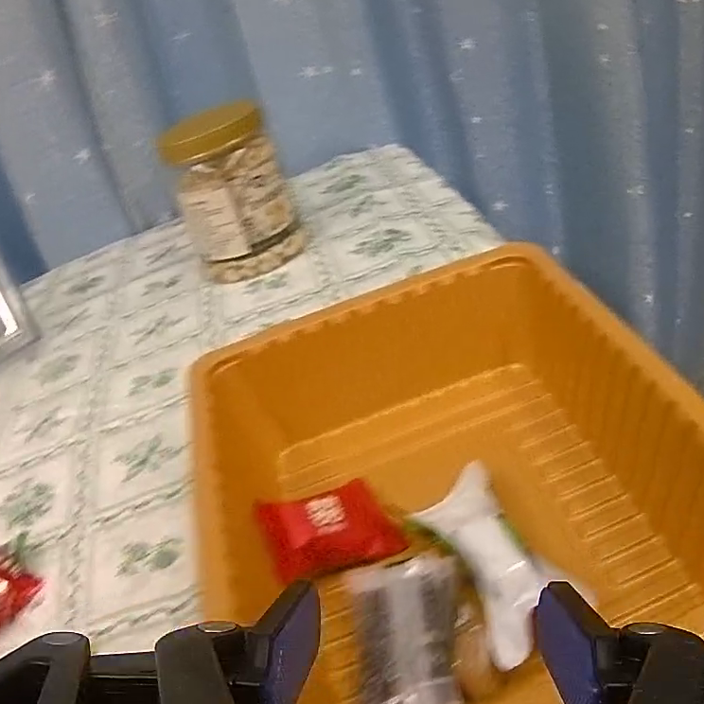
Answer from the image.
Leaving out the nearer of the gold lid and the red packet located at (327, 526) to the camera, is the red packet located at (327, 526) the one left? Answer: No
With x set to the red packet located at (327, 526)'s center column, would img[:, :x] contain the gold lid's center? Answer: Yes
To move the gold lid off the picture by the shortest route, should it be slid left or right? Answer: Left
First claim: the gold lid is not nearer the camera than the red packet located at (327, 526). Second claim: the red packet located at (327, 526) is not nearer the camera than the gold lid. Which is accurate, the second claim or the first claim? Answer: The first claim
